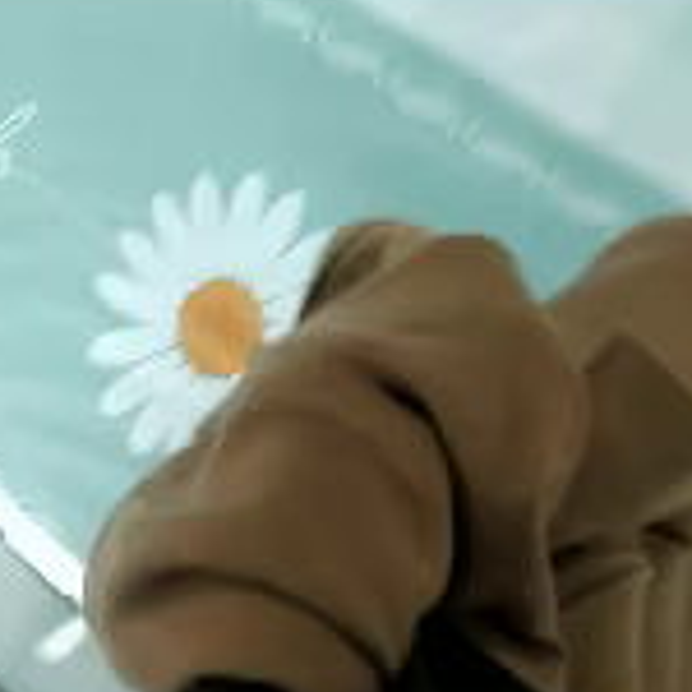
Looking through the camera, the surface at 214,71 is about forty-four centimetres away.
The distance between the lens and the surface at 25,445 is forty-seven centimetres.
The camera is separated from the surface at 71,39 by forty-seven centimetres.
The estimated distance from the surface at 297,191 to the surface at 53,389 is fourteen centimetres.
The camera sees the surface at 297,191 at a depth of forty-one centimetres.
